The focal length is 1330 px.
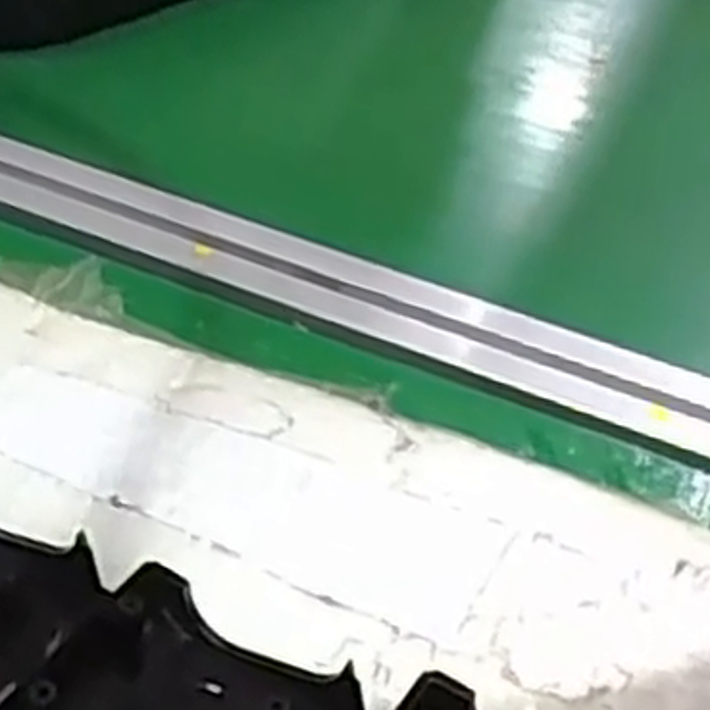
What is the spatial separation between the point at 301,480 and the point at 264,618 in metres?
0.049

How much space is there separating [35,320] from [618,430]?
188 millimetres

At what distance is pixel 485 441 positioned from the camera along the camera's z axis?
40.6 cm

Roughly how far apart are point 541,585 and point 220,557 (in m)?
0.085

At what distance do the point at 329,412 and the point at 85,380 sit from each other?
0.074 meters

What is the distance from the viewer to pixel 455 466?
1.273ft

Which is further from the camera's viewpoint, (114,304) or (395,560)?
(114,304)

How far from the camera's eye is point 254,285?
46.4 centimetres

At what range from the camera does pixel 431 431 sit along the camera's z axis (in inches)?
15.66

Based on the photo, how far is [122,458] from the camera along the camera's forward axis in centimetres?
37.2

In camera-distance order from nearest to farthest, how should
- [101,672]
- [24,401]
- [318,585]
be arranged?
1. [101,672]
2. [318,585]
3. [24,401]

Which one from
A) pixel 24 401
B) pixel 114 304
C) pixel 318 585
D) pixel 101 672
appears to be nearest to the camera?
pixel 101 672

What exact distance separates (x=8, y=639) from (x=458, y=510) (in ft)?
0.424

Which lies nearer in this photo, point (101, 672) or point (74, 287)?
point (101, 672)

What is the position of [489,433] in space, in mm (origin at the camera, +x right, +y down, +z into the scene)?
(41, 24, 413)

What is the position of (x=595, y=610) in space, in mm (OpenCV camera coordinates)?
(62, 66, 350)

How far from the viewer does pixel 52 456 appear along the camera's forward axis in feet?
1.209

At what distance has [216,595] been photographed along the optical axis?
340 mm

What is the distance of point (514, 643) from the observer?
0.339 metres

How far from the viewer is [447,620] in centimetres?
34.2

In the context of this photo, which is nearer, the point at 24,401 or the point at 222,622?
the point at 222,622

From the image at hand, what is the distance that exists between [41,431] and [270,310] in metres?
0.105

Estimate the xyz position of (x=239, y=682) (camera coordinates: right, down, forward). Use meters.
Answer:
(-0.027, 0.077, 0.315)
